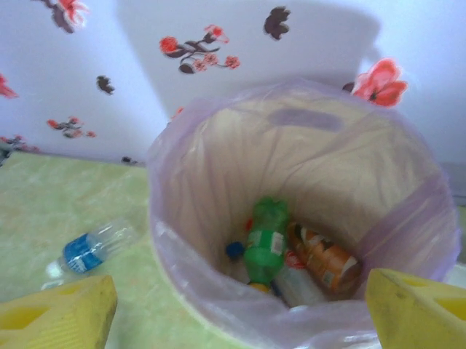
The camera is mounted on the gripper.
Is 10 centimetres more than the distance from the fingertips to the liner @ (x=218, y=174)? no
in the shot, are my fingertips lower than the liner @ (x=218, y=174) Yes.
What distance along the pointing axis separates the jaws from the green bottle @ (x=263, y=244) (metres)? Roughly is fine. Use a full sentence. Along where the gripper points, the separation between its tips and the green bottle @ (x=263, y=244) is 0.27 metres.
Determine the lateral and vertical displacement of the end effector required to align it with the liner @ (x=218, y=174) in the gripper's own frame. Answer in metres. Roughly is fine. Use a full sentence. To line the gripper up with the liner @ (x=218, y=174) in its own frame, it should move 0.02 metres to the left and 0.09 metres down.
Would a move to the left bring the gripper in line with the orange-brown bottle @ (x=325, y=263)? no
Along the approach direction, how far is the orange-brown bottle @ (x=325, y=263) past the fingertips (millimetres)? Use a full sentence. Along the tool axis, the orange-brown bottle @ (x=325, y=263) sits beyond the tool tip by 257 millimetres.
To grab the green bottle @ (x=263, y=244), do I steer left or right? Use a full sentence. Compared with the jaws, the green bottle @ (x=263, y=244) is off to the right.
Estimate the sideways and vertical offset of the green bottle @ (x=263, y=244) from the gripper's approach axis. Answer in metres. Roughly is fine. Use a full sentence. The in-plane displacement from the gripper axis to the green bottle @ (x=263, y=244) amounts to 0.04 metres to the right and 0.20 metres down.
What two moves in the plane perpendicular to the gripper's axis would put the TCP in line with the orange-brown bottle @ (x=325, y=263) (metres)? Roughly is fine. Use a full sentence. The alignment correction needed for the orange-brown bottle @ (x=325, y=263) in the gripper's frame is 0.13 metres to the right and 0.22 metres down.
